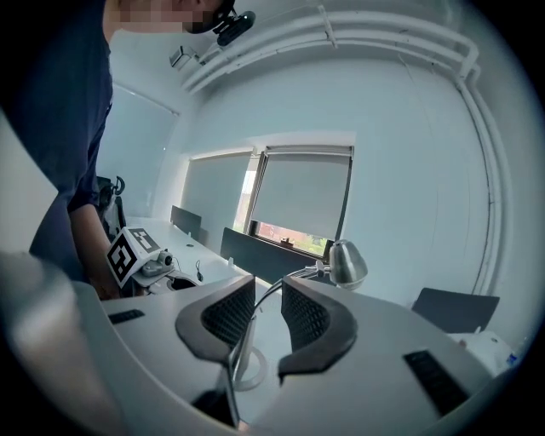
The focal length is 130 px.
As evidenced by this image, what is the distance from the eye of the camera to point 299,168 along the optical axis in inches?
38.27

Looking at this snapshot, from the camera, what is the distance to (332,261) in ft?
0.590

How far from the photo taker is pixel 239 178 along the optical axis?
1178 millimetres

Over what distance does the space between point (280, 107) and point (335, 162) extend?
64.1 centimetres

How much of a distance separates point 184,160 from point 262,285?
2046mm

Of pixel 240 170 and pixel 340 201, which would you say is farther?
pixel 240 170

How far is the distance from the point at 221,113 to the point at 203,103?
0.884 metres

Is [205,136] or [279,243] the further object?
[205,136]

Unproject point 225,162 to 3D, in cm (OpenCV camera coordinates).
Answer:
(-50.4, -58.4, 130.7)

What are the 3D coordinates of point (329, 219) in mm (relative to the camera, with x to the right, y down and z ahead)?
(406, 26, 858)

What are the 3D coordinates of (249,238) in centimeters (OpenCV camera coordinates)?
(-13.6, 14.4, 80.7)

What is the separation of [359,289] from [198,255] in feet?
3.543

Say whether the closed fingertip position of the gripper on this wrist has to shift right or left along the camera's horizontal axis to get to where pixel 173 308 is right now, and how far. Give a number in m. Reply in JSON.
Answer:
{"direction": "left", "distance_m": 0.044}

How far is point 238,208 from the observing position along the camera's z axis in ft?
3.834

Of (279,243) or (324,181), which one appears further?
(279,243)

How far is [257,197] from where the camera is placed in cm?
112.1

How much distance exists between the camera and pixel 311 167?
3.049ft

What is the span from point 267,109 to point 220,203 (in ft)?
3.299

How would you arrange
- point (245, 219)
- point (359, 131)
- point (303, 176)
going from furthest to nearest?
1. point (245, 219)
2. point (303, 176)
3. point (359, 131)

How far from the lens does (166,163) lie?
1.480 metres

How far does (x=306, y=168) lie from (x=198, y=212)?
1.300 m

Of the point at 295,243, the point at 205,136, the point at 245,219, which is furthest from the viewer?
the point at 205,136

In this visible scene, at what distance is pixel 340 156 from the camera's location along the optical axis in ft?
2.735

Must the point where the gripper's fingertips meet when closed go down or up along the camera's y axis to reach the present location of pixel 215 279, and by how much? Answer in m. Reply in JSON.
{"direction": "down", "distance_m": 0.310}

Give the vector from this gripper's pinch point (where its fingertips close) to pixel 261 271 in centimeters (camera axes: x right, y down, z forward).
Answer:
(-5.6, 28.9, 64.5)

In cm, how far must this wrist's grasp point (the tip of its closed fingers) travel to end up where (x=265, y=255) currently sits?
66.6

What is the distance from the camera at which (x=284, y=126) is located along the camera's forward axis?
84.6cm
